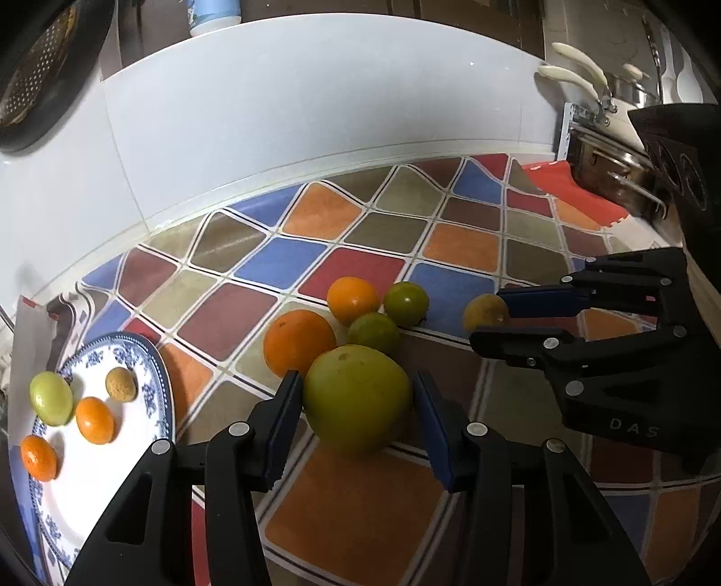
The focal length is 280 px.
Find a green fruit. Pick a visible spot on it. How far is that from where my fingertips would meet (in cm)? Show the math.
Where the fingertips would meet: pixel (356, 378), depth ≈ 13.1 cm
Green fruit: pixel (356, 393), depth ≈ 10.0 cm
Ahead = object depth - fingertip depth = 10.0 - 13.1 = -3.1 cm
Right of the fingertips ≈ 0.0 cm
Down from the fingertips ≈ -0.2 cm
Total distance = √(ahead² + right² + down²) = √((-3.1)² + 0.0² + (-0.2)²) = 3.1 cm
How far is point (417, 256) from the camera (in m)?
0.24
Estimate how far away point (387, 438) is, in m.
0.10
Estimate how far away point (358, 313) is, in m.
0.17
